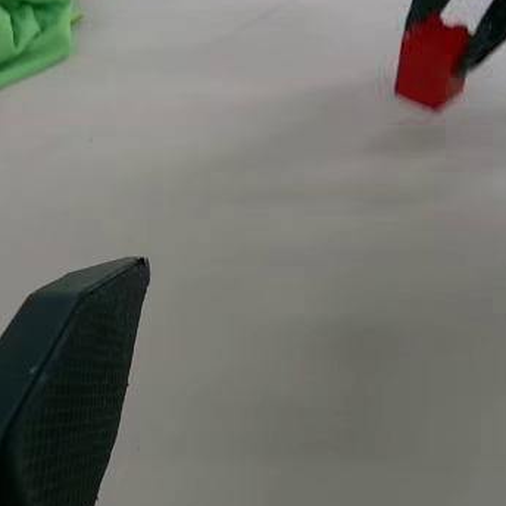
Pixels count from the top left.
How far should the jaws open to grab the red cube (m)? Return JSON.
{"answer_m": 0.035}
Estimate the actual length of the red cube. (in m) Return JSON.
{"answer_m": 0.052}
